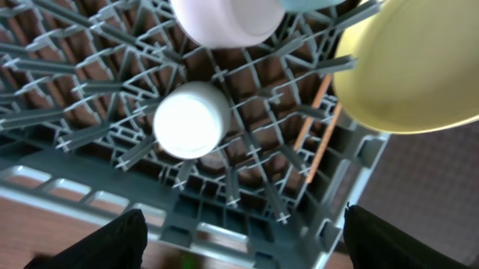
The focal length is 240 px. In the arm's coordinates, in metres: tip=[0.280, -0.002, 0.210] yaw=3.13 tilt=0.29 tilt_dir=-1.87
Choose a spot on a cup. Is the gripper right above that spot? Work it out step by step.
Cup: at (190, 119)
Going straight down, the gripper lands at: (226, 132)
Gap right in the picture ≈ -0.030 m
Gap up in the picture ≈ 0.028 m
Picture right, in the arm's axes = (cos(yaw), sin(yaw)) = (cos(3.13), sin(3.13)) = (-1.000, 0.012)
Picture up, in the arm's axes = (-sin(yaw), cos(yaw)) = (-0.012, -1.000)
Move = gap right × picture right + gap up × picture up = -0.030 × (-1.000, 0.012) + 0.028 × (-0.012, -1.000) = (0.030, -0.028) m
New position = tip + move = (0.280, -0.002) + (0.030, -0.028) = (0.310, -0.030) m
Length of the move = √(0.030² + (-0.028)²) = 0.041 m
Lined up (within 0.02 m)? 0.041 ≥ 0.02, so no
